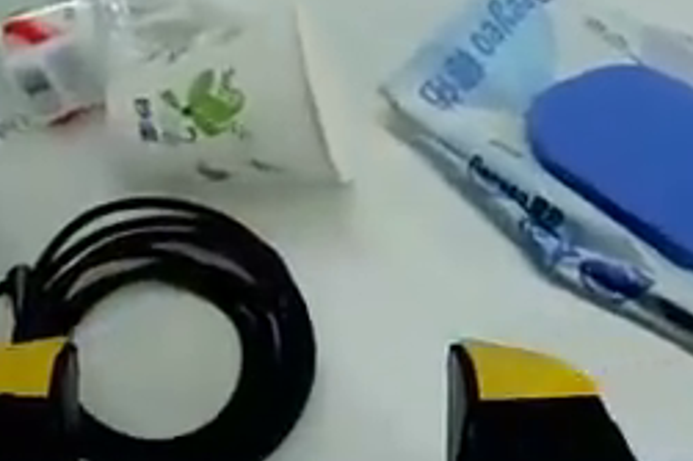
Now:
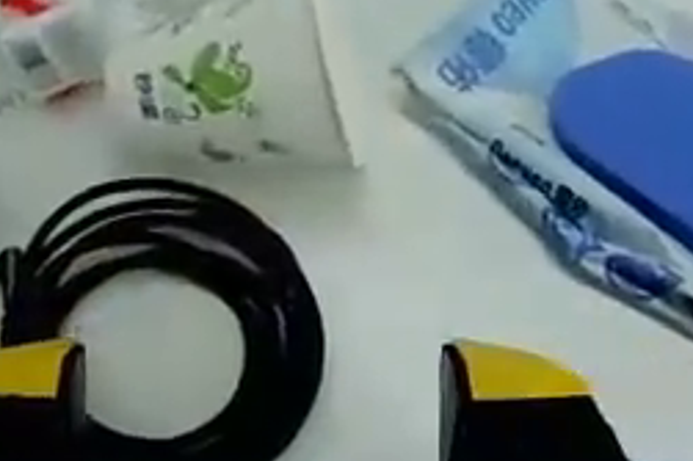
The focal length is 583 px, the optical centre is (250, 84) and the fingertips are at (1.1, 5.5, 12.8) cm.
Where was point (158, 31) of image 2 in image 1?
[155, 59]
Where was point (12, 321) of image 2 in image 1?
[22, 331]
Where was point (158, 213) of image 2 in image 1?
[160, 230]
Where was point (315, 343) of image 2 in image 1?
[307, 348]
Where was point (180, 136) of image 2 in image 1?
[177, 157]
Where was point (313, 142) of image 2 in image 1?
[302, 161]
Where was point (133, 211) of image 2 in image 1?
[136, 228]
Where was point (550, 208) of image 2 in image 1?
[526, 218]
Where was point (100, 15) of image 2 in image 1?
[100, 43]
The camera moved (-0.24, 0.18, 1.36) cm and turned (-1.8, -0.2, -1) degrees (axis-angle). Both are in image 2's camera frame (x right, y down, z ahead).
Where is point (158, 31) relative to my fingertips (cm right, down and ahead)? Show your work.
Same point in image 1: (155, 59)
Lens distortion: small
Corrected for the turn = (155, 59) rotated by (1.8, 0.2, 1) degrees = (158, 39)
Disparity in y = 39 - 31 = 8 px, too small to triangulate
Depth ≈ 20.4 cm
Right of the camera = (x - centre x) × depth / focal length = (158 - 250) × 20.4 / 583 = -3.2 cm
Down from the camera = (y - centre y) × depth / focal length = (31 - 84) × 20.4 / 583 = -1.9 cm
From the fingertips = (right, down, depth) - fingertips = (-3.2, -1.9, 20.4) - (1.1, 5.5, 12.8) = (-4.3, -7.4, 7.6) cm
Is that point where the fingertips would close? no
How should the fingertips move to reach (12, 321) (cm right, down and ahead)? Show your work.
Same point in image 1: (22, 331)
Lens distortion: too large to triangulate
Depth ≈ 17.6 cm
Right of the camera ≈ -8.2 cm
Down from the camera ≈ 8.2 cm
From the fingertips = (right, down, depth) - fingertips = (-8.2, 8.2, 17.6) - (1.1, 5.5, 12.8) = (-9.3, 2.7, 4.8) cm
Is that point where the fingertips would close? no
